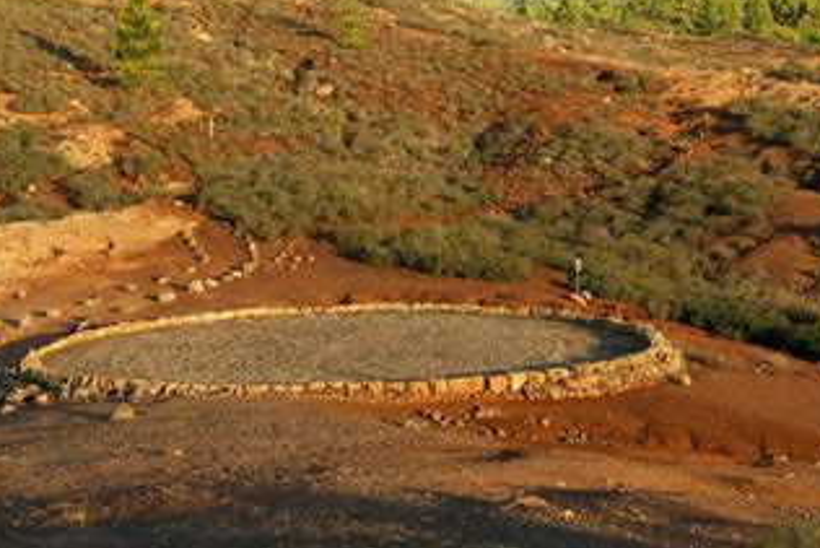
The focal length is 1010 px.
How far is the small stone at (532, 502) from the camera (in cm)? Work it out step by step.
Endpoints: (511, 501), (548, 503)
Real size: about 31.6 cm
Size in the image = sqrt((548 - 511)^2 + (503 - 501)^2) = 37 px
Depth = focal length * real size / size in the image = 1010 * 31.6 / 37 = 862.6 cm
